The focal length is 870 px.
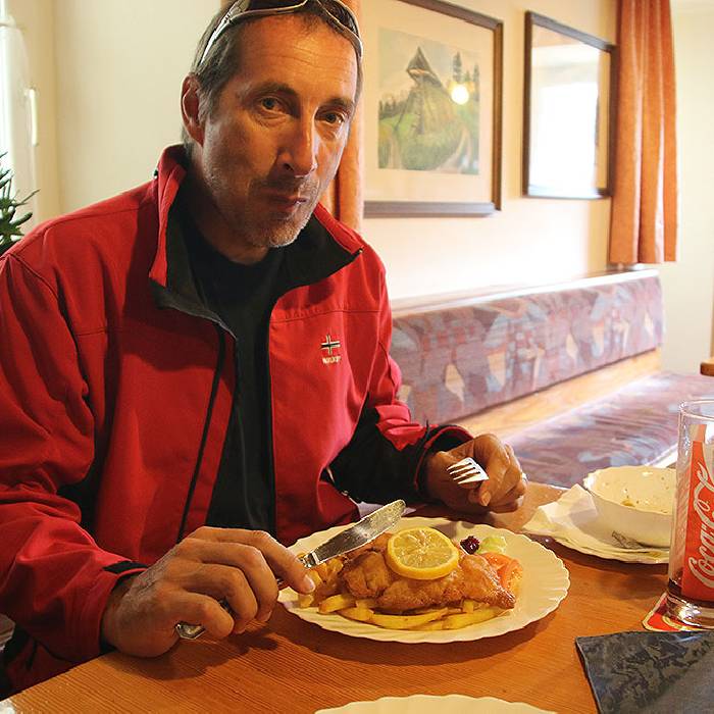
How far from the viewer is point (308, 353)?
1.39 meters

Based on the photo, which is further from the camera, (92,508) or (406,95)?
(406,95)

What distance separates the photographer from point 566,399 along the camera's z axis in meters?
3.69

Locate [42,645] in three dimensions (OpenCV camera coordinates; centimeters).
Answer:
(-39, 36, 108)

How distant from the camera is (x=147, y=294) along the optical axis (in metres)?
1.21

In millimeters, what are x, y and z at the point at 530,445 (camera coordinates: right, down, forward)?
(627, 318, 3129)

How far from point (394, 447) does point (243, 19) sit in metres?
0.71

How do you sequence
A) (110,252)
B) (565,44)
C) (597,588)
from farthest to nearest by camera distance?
(565,44), (110,252), (597,588)

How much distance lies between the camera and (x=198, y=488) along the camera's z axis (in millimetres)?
1263

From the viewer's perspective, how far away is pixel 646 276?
4336 millimetres

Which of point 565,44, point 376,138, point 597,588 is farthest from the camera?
point 565,44

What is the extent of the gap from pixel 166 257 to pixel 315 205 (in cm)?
29

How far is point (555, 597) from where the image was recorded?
942 mm

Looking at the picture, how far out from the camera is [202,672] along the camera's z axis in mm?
806

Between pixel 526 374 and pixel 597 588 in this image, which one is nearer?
pixel 597 588

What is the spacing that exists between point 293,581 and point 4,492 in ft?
1.30

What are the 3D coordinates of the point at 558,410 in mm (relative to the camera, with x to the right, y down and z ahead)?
(844, 224, 3635)

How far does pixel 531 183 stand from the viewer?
12.4 ft

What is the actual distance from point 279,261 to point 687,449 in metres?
0.75

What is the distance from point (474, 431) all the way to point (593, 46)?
88.3 inches

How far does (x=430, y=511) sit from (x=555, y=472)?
1.57m

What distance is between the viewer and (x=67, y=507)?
43.5 inches

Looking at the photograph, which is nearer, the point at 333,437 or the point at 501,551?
the point at 501,551
